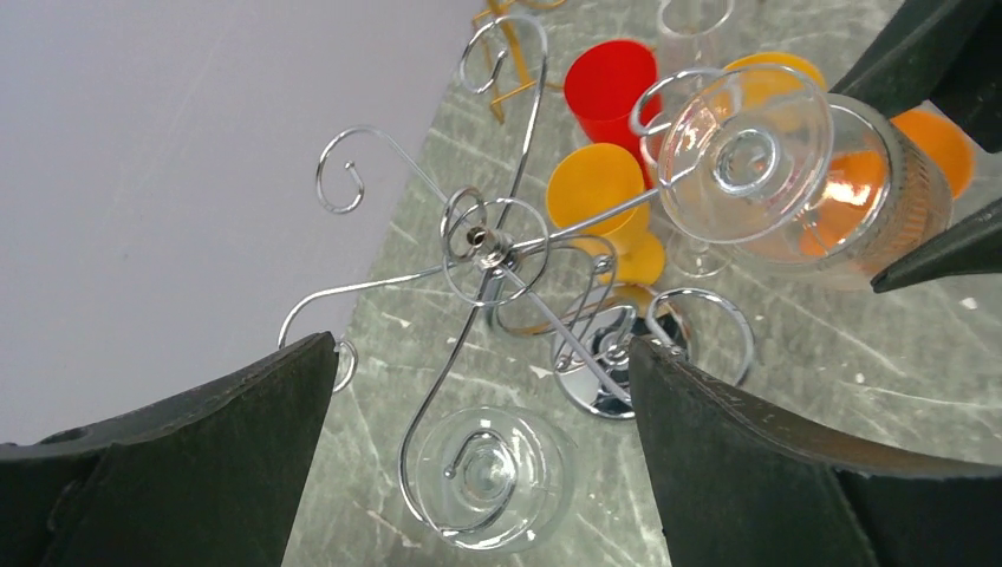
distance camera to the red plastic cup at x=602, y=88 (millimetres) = 487
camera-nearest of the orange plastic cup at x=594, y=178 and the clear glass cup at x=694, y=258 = orange plastic cup
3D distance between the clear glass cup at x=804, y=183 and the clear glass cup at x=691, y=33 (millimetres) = 322
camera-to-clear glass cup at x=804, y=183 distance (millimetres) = 146
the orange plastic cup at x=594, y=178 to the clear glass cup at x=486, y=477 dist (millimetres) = 331
